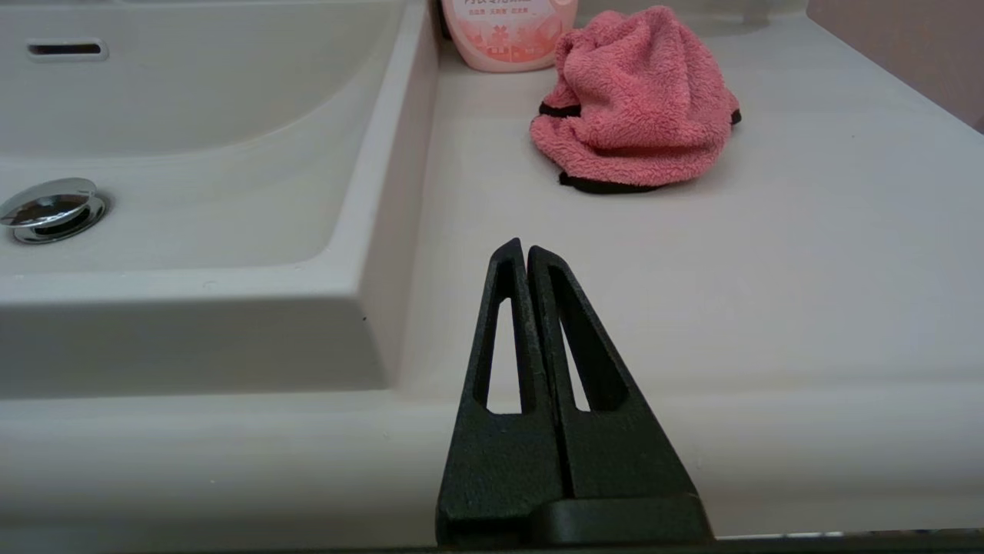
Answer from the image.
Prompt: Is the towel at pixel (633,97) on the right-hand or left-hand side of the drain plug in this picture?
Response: right

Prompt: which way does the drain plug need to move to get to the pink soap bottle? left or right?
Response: right

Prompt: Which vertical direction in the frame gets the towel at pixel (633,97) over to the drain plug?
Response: down

